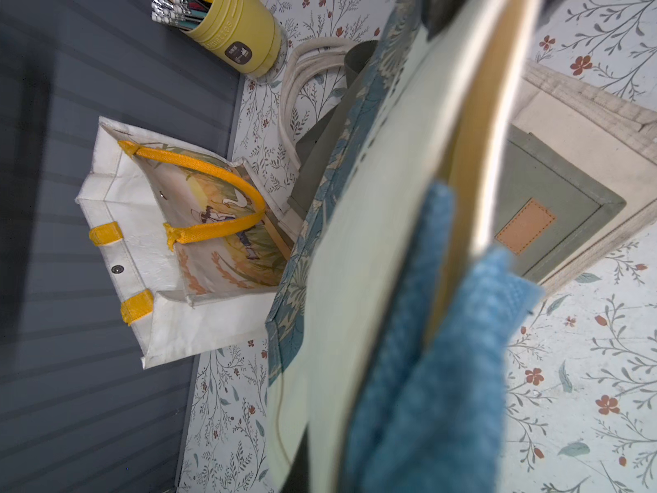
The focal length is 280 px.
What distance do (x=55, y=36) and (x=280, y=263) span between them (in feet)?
1.377

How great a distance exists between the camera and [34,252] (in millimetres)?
417

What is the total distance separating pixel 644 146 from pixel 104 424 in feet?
2.809

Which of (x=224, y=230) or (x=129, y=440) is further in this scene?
(x=129, y=440)

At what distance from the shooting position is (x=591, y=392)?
275mm

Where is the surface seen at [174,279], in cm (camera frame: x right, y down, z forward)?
(-21.6, 4.4, 40.3)

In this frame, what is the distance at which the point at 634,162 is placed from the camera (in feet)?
0.790

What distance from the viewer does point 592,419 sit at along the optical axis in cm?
27.4

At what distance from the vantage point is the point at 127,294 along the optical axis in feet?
1.220

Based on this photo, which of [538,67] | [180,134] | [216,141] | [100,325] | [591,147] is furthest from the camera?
[216,141]

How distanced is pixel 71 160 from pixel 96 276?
0.174 metres

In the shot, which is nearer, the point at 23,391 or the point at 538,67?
the point at 538,67

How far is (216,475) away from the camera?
58.1 centimetres

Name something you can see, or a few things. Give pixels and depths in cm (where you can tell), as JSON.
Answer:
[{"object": "printed canvas bag", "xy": [374, 255]}, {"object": "yellow-handled tote", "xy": [136, 263], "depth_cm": 40.2}]

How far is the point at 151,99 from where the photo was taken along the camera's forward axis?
1.632 feet

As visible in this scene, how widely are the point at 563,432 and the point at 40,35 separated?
0.784 meters

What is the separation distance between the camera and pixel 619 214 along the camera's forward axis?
0.808 feet

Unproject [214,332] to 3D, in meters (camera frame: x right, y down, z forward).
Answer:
(-0.151, 0.107, 0.376)
